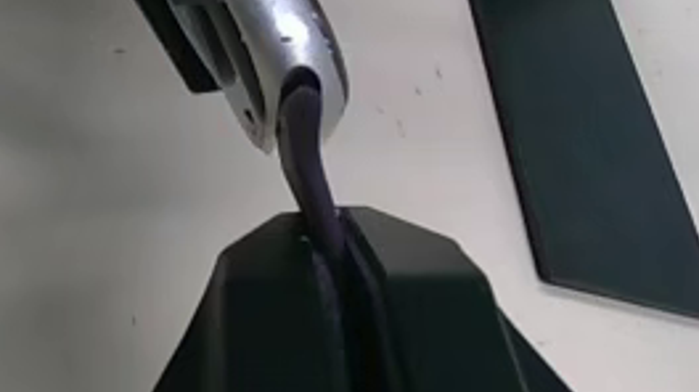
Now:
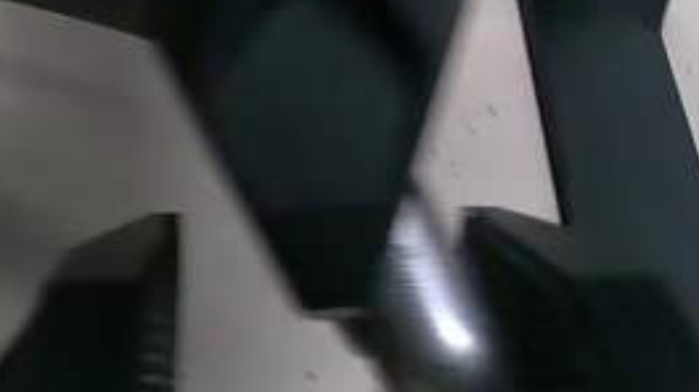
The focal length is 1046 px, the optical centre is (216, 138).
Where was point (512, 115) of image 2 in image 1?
[459, 77]
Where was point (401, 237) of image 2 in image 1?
moved
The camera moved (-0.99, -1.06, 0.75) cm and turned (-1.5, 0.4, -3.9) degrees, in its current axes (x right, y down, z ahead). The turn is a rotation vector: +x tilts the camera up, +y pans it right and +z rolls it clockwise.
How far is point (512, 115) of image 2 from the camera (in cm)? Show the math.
Match in image 1: (459, 77)
Lens distortion: small
With the camera's turn undone = (459, 77) rotated by (1.5, -0.4, 3.9) degrees = (456, 66)
Disparity in x = 456 - 512 = -56 px
Pixels from centre = 456 - 216 = 240 px
Depth = (focal length * move right - pixels from centre * move ahead) / disparity = (1046 * (-0.99) - 240 * 0.75) / (-56) = (-1035.54 - 180) / (-56) = -1215.54 / (-56) = 21.7 cm
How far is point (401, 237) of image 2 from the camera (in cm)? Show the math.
Match in image 1: it moved, so can't triangulate
Depth ~ 7.9 cm
